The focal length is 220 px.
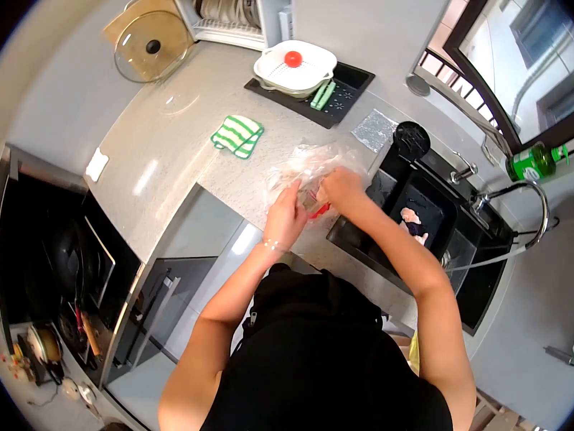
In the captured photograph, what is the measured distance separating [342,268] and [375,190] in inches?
15.45

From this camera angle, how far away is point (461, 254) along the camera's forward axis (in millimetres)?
740

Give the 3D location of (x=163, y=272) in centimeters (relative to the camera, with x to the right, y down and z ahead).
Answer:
(-49.9, 22.7, 76.9)

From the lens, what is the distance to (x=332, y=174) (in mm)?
431

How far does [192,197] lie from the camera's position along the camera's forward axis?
0.65 m

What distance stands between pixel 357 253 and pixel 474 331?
579 mm

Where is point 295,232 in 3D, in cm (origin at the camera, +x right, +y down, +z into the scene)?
(1.5, 3.0, 39.9)

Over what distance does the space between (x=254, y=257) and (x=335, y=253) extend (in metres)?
0.26

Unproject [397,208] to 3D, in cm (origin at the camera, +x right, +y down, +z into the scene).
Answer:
(37.7, -2.3, 69.2)

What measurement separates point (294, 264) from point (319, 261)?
80.6 cm

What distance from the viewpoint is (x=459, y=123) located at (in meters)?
0.49

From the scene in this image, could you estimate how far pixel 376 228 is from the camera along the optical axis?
0.36m

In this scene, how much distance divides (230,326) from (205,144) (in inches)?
20.80

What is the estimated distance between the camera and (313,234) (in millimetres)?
588

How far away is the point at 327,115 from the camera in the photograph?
629 millimetres

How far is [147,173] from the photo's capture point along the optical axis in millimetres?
629

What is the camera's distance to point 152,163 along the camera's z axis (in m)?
0.63
